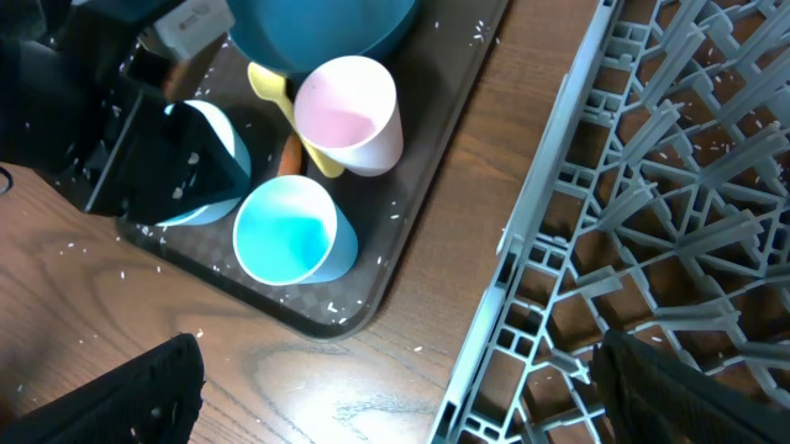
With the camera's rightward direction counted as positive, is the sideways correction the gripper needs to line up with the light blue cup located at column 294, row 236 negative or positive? negative
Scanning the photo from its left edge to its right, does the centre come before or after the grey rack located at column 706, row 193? before
